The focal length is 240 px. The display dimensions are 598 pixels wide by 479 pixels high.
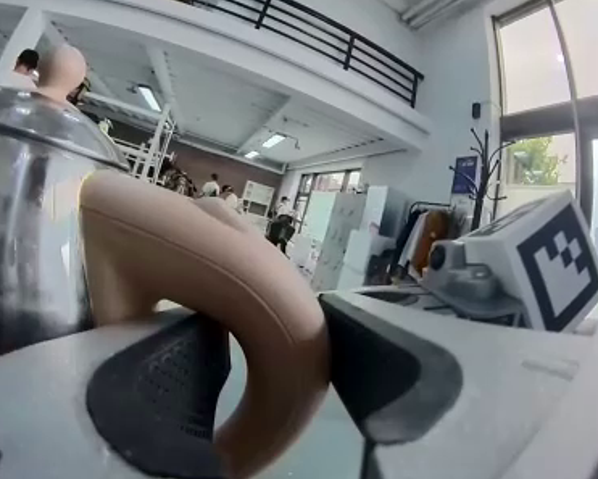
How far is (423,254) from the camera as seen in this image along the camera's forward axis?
2498mm

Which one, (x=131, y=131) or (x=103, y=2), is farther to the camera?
(x=131, y=131)

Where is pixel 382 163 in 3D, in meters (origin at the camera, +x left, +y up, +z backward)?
(-1.434, 1.229, -3.875)

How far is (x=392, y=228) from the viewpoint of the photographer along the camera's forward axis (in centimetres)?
333.3

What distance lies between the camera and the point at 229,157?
5191 millimetres

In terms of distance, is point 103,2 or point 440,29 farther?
point 440,29

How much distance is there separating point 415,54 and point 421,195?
246.2 cm

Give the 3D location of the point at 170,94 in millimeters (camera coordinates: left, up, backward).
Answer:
(2329, 2540, -3476)

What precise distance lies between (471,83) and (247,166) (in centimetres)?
457.3

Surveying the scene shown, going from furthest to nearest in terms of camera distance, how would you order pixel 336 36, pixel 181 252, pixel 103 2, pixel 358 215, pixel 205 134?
1. pixel 205 134
2. pixel 358 215
3. pixel 336 36
4. pixel 103 2
5. pixel 181 252

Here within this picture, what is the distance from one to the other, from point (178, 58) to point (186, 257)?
12.407ft

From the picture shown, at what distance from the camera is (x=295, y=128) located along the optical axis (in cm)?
424.9

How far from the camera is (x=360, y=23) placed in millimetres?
2692

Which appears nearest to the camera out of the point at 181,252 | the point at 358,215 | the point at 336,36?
the point at 181,252

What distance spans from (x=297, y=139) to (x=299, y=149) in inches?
13.45

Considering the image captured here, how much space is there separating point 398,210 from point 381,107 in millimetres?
1430

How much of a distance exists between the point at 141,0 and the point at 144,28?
0.321 m

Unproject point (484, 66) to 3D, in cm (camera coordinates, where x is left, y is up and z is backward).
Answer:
(-244.7, 201.4, -220.6)

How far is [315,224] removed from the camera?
528.1 centimetres

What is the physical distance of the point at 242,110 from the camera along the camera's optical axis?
3.896 m

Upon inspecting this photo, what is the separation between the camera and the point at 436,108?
2.934m

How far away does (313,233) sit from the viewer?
5.316 m

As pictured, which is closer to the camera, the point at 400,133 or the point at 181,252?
the point at 181,252
